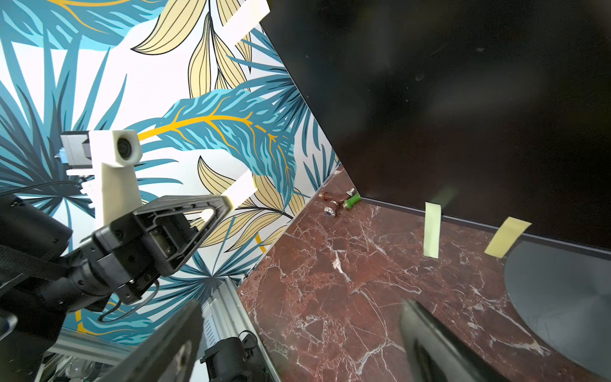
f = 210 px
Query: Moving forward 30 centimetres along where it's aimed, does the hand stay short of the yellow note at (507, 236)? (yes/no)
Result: No.
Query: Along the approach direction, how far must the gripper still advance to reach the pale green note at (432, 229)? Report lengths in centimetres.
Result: Approximately 18.9 centimetres.
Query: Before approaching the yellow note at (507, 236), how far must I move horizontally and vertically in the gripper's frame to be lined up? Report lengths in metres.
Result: 0.255 metres to the right, 0.082 metres down.
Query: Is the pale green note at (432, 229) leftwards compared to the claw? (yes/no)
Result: No.
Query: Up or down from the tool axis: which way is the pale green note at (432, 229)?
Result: Down.
